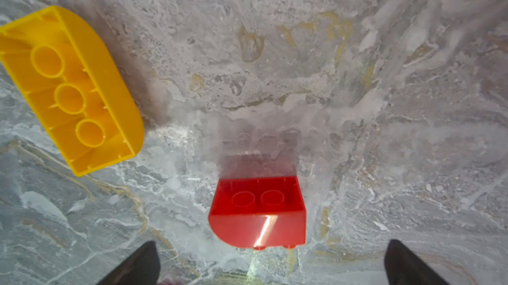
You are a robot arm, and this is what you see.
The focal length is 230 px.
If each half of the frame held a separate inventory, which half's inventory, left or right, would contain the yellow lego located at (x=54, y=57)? left
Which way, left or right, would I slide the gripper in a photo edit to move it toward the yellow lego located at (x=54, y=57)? left
